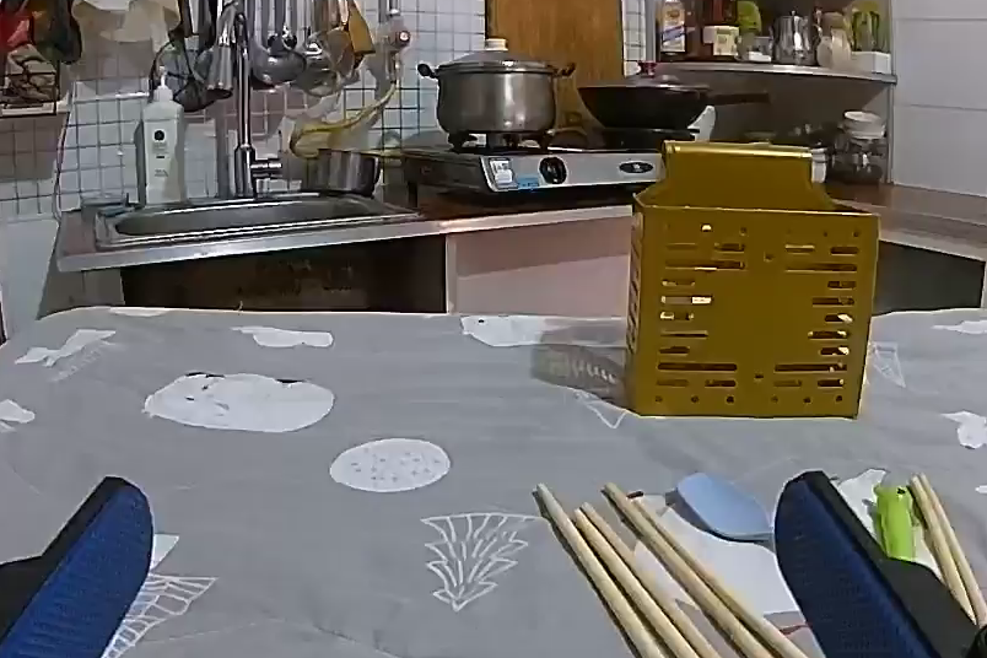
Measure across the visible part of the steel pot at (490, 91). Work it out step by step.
Physical span ≈ 16.7 cm
Edges: (496, 50), (496, 134)
Apparent span = 134 - 50 = 84 px
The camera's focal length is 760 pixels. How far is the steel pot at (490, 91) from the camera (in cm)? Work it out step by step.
Distance = focal length * physical span / apparent span = 760 * 16.7 / 84 = 151.1 cm
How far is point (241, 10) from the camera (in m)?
1.504
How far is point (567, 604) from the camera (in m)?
0.271
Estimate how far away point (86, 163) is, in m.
1.469
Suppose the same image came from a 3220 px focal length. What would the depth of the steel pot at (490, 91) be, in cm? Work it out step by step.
Distance = focal length * physical span / apparent span = 3220 * 16.7 / 84 = 640.2 cm
